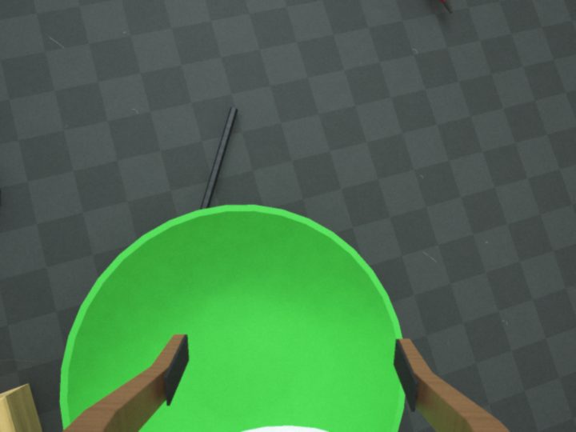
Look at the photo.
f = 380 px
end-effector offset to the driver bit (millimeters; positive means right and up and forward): (-44, 61, 99)
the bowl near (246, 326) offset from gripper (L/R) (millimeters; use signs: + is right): -26
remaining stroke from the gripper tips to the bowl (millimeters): 64
